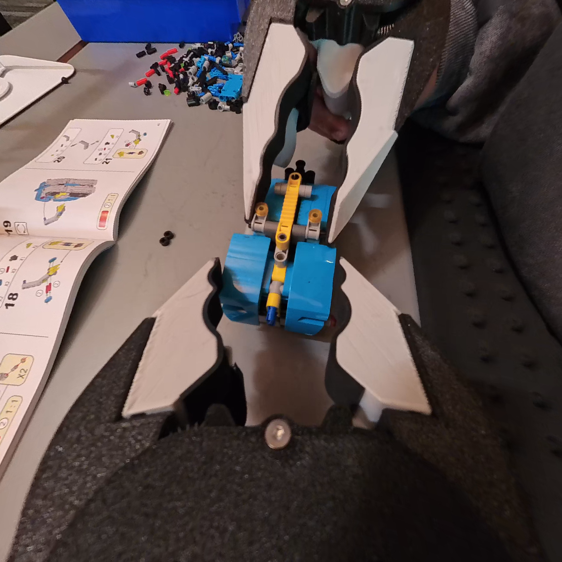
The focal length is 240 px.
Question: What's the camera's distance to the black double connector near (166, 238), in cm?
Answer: 21.0

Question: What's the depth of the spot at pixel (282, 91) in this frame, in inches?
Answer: 4.9

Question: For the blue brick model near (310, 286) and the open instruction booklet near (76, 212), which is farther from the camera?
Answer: open instruction booklet

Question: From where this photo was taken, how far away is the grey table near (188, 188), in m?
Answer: 0.243

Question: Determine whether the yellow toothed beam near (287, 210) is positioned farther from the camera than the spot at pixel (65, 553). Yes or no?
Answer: Yes

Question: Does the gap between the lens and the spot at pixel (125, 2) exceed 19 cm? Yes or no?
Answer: Yes

